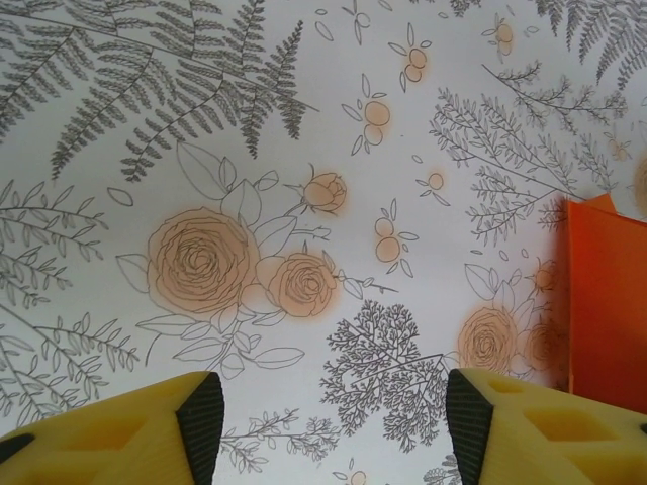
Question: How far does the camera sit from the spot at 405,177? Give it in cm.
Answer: Roughly 18.3cm.

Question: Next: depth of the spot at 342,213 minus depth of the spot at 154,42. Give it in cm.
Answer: 2.9cm farther.

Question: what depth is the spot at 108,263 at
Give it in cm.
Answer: Depth: 13.5cm.

